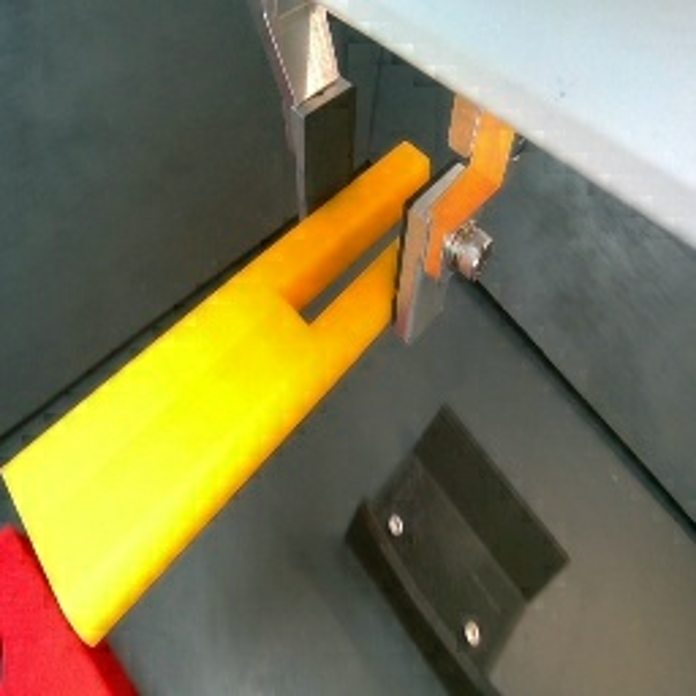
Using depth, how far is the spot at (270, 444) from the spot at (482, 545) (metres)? Somewhere around 0.265 metres.
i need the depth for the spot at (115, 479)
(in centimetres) It's 9.2 centimetres away.
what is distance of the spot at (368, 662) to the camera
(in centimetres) Estimated at 29.3 centimetres.
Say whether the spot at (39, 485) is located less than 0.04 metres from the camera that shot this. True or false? False.
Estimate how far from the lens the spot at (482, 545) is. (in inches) 12.8 inches from the camera.
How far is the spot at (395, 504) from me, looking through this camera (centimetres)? I'd say 32.9 centimetres.
